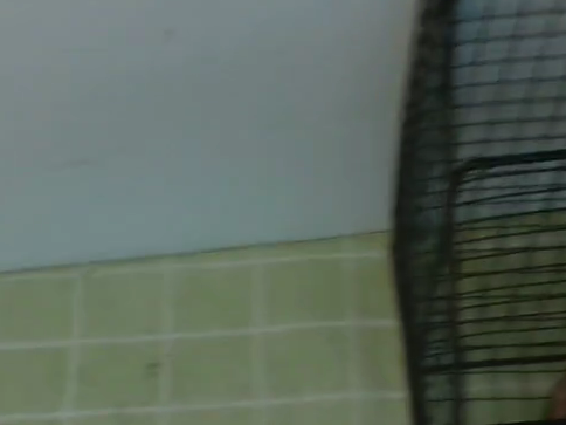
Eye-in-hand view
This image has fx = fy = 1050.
What is the depth value of pixel [509, 69]?
Approx. 19.1 inches

How distant is pixel [40, 391] from pixel [466, 324]?
Approx. 8.6 inches

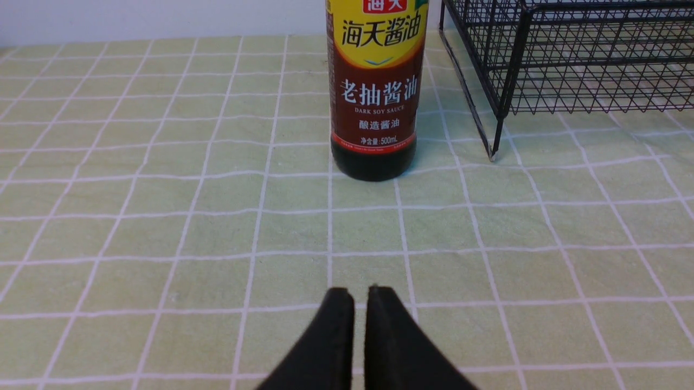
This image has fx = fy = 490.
What is the depth value of pixel [520, 40]?
Approx. 12.3 inches

How distant is pixel [66, 132] from pixel [102, 294]?
Approx. 7.4 inches

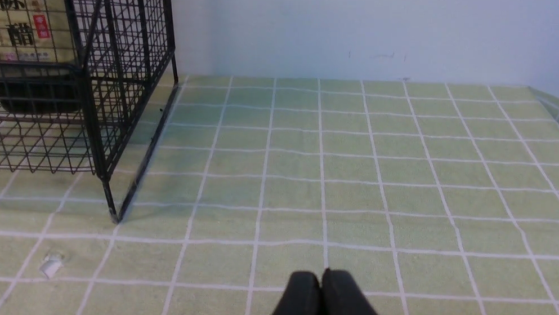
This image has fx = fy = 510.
What is the depth value of pixel [201, 78]?
Approx. 23.4 inches

How distant is pixel [138, 142] from pixel [245, 100]?
Approx. 5.2 inches

